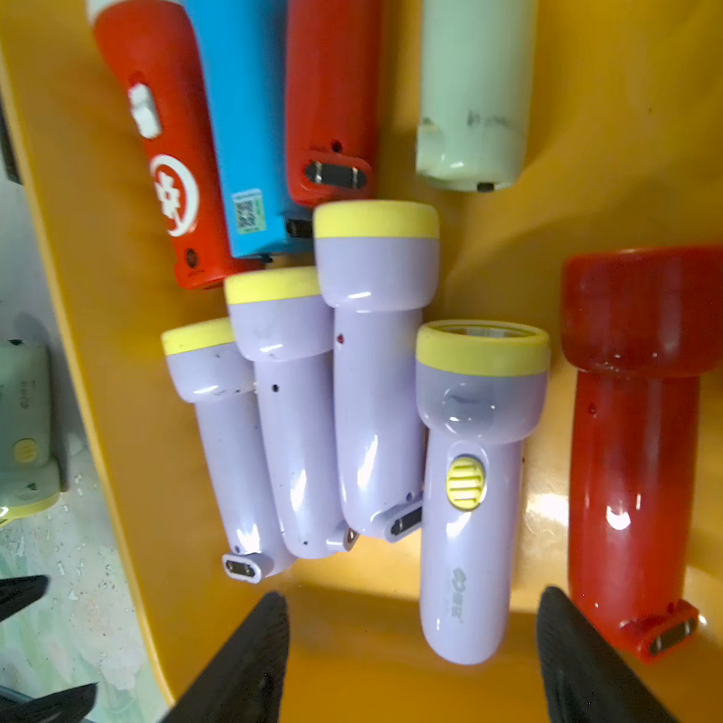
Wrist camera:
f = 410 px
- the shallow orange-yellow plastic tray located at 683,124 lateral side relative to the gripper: right
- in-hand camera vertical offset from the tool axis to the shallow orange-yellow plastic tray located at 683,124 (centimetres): up: 10
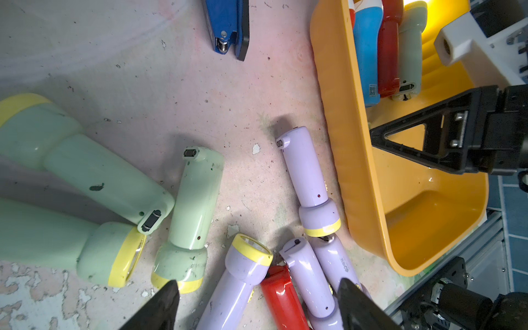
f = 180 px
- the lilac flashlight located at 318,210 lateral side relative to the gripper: right
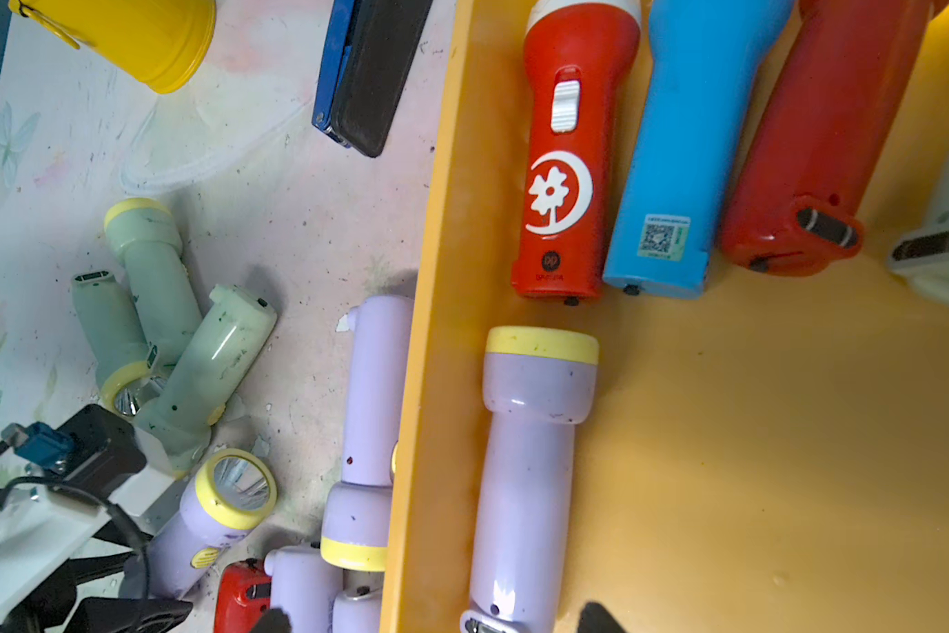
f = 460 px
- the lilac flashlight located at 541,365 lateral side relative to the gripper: right
